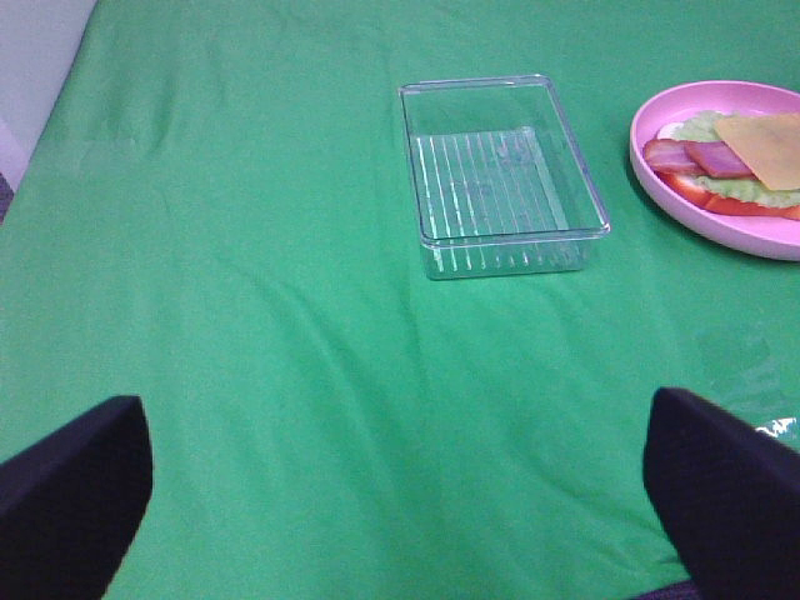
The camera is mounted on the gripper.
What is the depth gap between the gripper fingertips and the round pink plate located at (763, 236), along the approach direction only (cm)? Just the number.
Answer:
32.2
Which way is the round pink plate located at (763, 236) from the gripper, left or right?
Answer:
right
